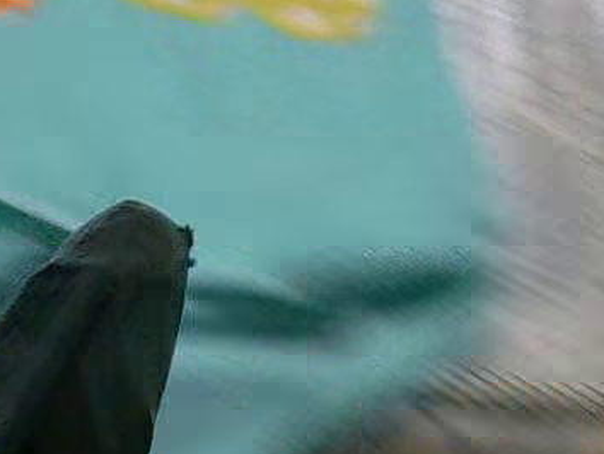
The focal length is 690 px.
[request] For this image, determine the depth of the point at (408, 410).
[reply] 18.9 cm
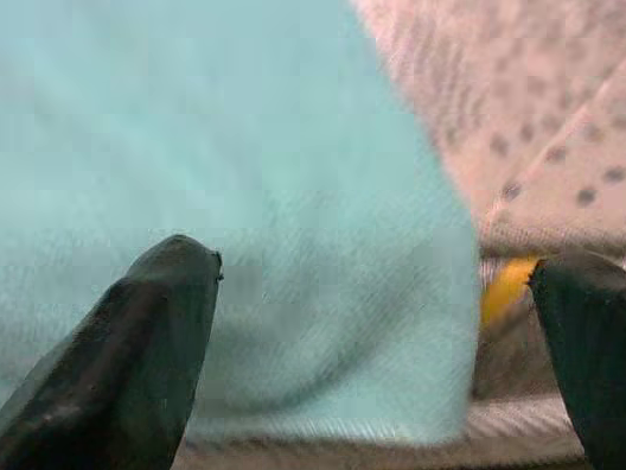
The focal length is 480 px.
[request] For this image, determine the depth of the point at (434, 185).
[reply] 14.1 cm
